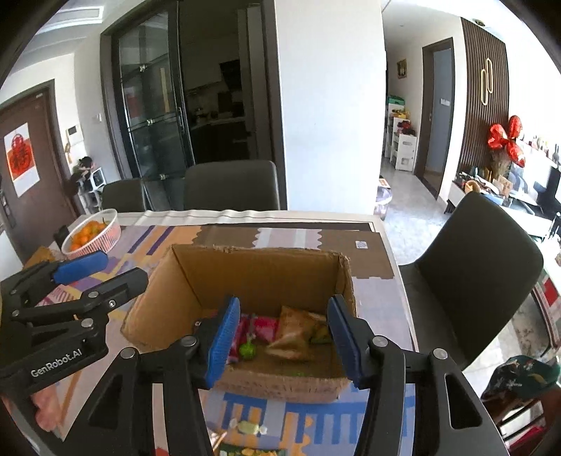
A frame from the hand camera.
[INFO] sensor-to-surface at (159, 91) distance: 113.0 centimetres
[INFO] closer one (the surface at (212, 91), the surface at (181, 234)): the surface at (181, 234)
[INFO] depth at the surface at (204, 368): 6.5 centimetres
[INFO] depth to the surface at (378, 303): 34.8 centimetres
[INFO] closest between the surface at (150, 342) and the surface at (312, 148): the surface at (150, 342)
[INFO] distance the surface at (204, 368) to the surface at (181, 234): 56.2 centimetres
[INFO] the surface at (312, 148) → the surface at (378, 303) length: 106.5 centimetres
